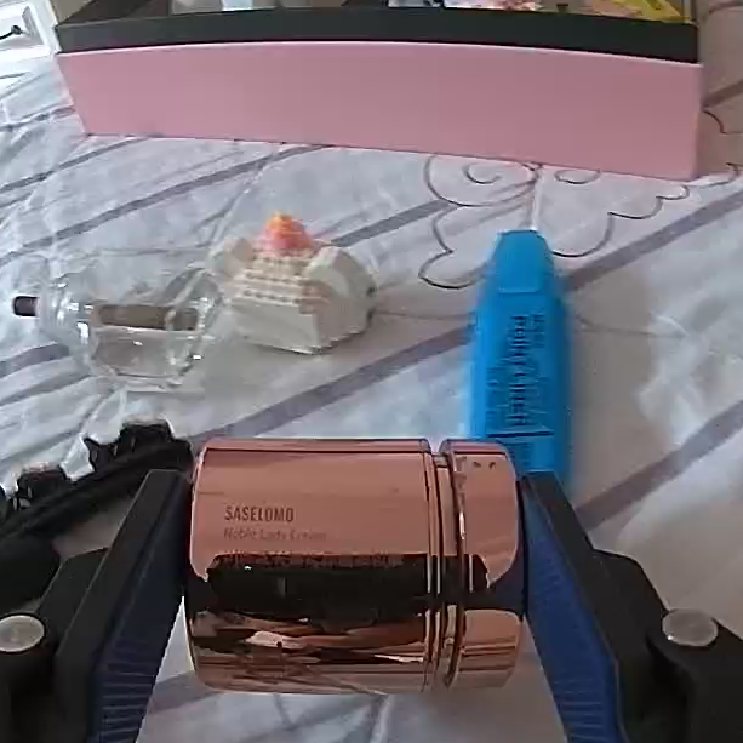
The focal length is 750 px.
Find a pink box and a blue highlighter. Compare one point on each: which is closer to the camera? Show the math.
Pink box: pixel (386, 91), depth ~ 27.4 cm
Blue highlighter: pixel (516, 350), depth ~ 18.4 cm
Comparison: 18.4 < 27.4
Closer to the camera: blue highlighter
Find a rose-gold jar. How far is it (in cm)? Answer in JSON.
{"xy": [353, 583], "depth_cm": 10.2}
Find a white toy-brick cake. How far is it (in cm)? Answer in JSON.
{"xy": [293, 285], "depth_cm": 20.4}
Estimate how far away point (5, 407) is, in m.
0.217
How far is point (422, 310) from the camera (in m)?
0.220
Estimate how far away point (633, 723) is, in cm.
6.4
